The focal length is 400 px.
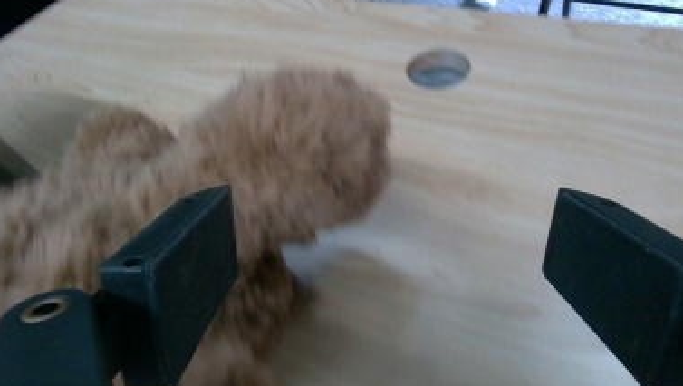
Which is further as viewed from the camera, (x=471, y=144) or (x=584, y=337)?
(x=471, y=144)

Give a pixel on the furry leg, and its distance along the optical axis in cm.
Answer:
(298, 149), 18.0 cm

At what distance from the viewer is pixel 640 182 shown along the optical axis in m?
0.218

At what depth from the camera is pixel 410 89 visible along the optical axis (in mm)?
301

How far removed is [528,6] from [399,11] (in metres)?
1.148

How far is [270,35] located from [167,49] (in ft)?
0.377

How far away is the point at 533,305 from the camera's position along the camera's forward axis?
191 mm

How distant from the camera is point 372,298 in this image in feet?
0.693

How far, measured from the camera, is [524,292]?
0.644ft

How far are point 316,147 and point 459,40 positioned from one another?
0.694 feet

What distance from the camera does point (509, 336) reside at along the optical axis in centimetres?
18.6

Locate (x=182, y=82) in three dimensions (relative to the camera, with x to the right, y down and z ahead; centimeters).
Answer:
(-14.9, -10.3, 37.0)

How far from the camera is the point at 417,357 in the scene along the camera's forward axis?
0.620ft

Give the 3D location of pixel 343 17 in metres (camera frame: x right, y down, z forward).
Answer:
(0.002, -0.171, 0.382)

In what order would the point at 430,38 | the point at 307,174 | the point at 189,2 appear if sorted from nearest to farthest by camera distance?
1. the point at 307,174
2. the point at 430,38
3. the point at 189,2

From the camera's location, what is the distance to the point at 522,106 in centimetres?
26.9

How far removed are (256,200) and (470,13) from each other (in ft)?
0.927

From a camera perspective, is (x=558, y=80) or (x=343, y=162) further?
(x=558, y=80)
